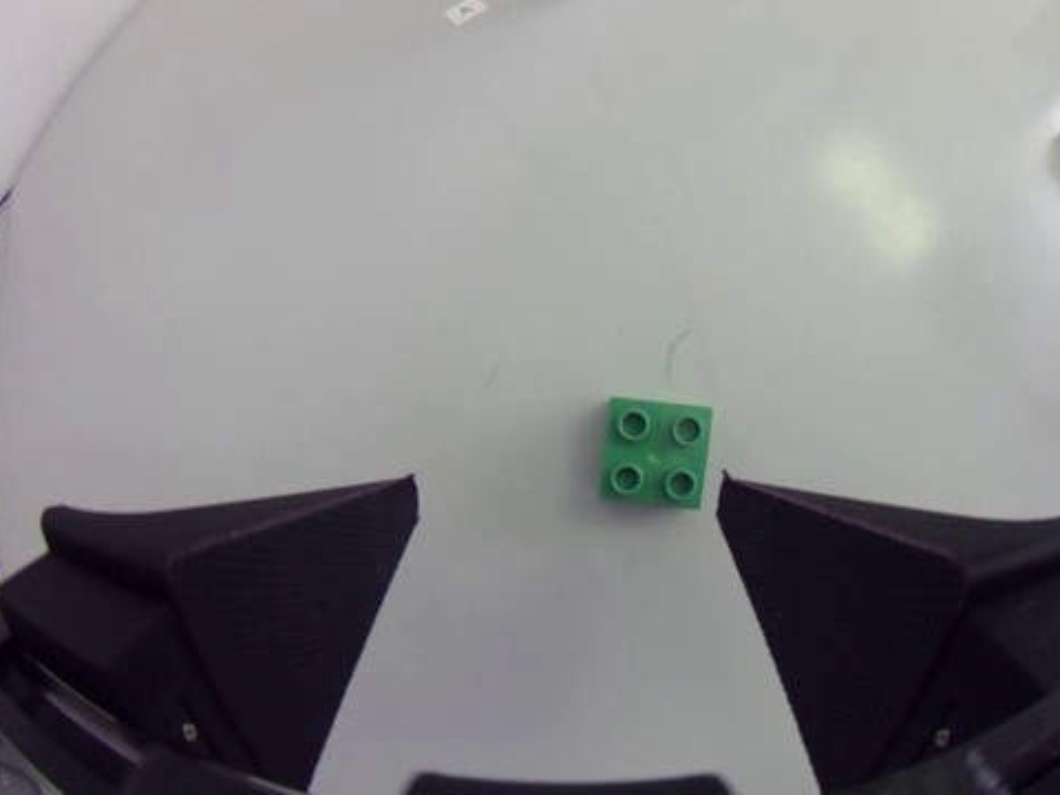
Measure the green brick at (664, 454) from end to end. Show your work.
Real size ≈ 3.1 cm
Edges: (602, 447), (708, 459)
Apparent size = sqrt((708 - 602)^2 + (459 - 447)^2) = 107 px
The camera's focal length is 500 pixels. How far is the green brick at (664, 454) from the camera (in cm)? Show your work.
Distance from the camera = focal length * real size / apparent size = 500 * 3.1 / 107 = 14.5 cm
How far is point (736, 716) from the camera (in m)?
0.148
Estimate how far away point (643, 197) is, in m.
0.174
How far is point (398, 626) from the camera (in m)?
0.166
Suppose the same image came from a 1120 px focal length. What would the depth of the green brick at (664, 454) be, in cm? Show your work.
Distance from the camera = focal length * real size / apparent size = 1120 * 3.1 / 107 = 32.4 cm
